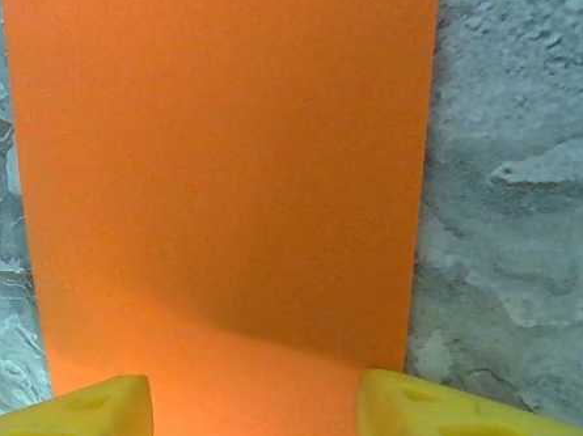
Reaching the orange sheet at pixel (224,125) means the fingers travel 6 millimetres left, 45 millimetres up and 22 millimetres forward.
